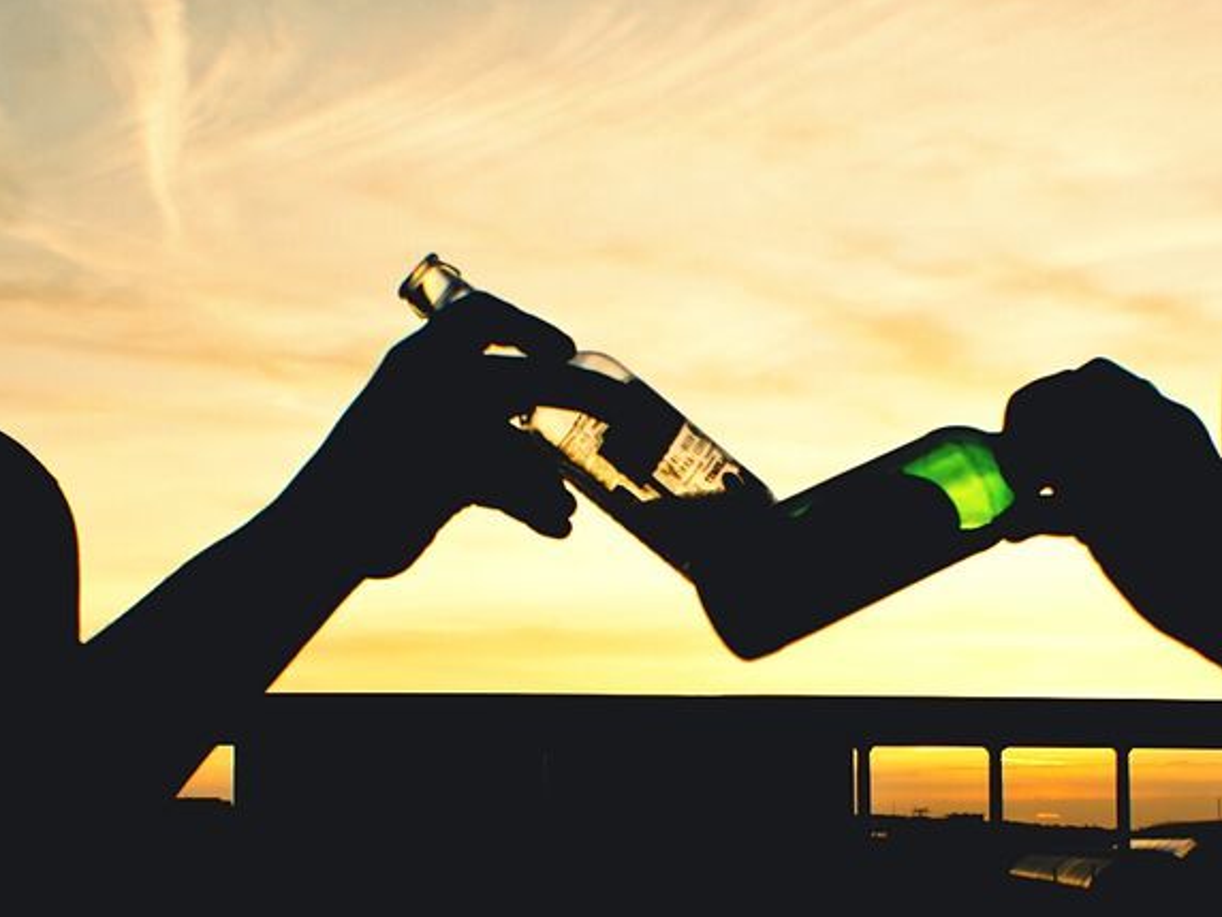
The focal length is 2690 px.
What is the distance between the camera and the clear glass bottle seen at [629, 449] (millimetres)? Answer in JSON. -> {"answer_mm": 1458}
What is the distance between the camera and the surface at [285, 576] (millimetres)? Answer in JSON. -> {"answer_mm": 656}
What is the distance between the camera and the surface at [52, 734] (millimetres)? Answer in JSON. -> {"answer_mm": 623}
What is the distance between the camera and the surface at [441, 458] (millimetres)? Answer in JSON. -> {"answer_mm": 709}
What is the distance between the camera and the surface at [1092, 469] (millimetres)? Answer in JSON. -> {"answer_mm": 687}
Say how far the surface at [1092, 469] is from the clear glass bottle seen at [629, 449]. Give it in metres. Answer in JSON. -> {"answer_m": 0.79}
